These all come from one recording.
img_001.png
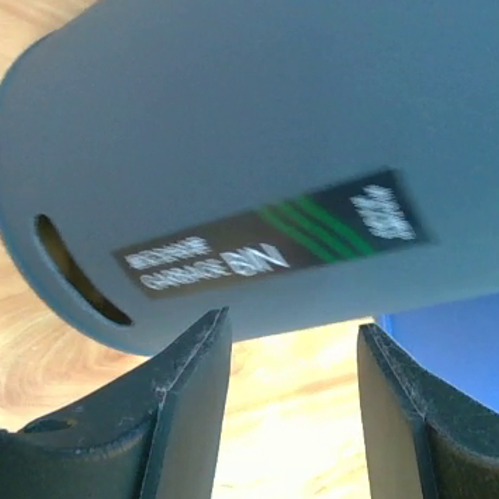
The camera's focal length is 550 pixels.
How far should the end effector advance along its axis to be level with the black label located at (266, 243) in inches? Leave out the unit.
1.6

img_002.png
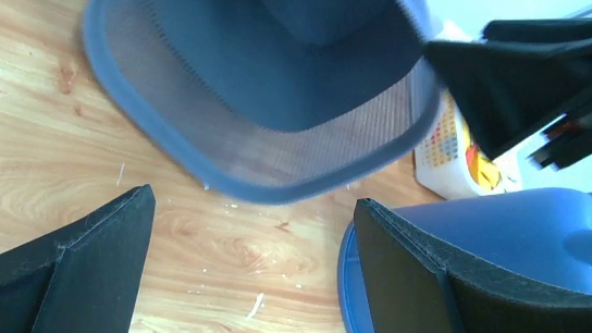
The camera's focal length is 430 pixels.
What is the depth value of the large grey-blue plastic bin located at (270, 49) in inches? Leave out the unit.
18.4

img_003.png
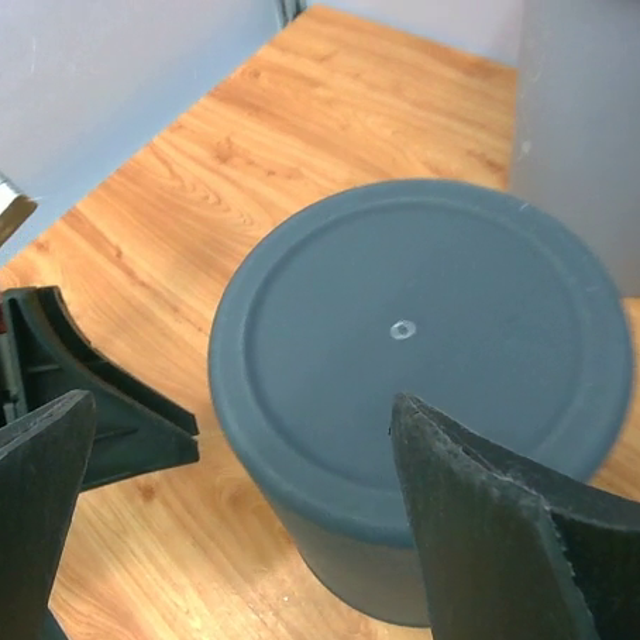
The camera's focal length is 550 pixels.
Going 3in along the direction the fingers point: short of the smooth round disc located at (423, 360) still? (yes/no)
no

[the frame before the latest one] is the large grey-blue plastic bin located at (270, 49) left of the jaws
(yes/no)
no

